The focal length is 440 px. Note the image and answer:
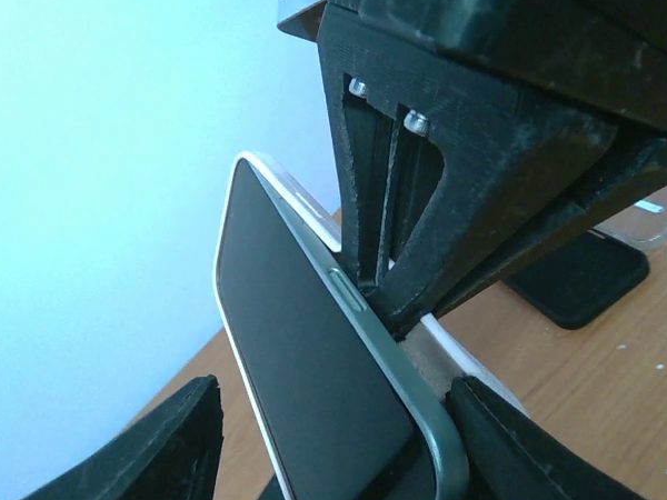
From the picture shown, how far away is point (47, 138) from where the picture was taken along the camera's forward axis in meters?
0.458

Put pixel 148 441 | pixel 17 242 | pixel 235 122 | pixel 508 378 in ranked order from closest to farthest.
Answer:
pixel 148 441 → pixel 508 378 → pixel 17 242 → pixel 235 122

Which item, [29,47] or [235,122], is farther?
[235,122]

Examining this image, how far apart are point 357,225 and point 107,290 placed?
0.509 m

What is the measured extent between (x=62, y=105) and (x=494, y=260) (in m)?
0.512

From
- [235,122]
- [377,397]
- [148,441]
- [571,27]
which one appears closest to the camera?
[571,27]

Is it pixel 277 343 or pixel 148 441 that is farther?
pixel 277 343

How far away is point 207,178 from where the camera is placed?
55.2cm

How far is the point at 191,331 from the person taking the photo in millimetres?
595

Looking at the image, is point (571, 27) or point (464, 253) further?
point (464, 253)

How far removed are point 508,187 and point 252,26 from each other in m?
0.551

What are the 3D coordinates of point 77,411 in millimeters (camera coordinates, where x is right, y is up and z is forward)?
(-328, -207, 549)

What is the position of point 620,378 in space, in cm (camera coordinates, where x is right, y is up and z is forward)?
(17.3, -7.7, 26.3)

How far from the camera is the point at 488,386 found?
0.304 ft

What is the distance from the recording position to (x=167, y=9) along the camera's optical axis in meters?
0.481

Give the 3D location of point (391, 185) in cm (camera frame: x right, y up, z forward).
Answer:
(1.5, 1.6, 10.9)

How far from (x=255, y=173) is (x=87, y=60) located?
1.374 feet

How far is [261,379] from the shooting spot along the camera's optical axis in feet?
0.498

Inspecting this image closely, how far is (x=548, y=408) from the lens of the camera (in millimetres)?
275

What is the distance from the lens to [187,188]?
54.3 centimetres

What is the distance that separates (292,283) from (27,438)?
1.917ft

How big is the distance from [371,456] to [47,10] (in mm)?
533

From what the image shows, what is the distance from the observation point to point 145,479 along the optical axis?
62 millimetres
